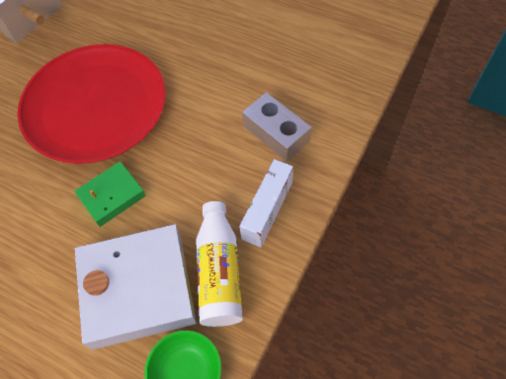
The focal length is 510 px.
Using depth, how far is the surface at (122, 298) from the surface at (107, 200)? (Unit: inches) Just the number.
6
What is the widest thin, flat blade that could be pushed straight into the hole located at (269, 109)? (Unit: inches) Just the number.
1
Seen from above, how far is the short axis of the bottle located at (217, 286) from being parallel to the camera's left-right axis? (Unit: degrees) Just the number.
1
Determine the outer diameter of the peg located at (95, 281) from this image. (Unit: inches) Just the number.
1
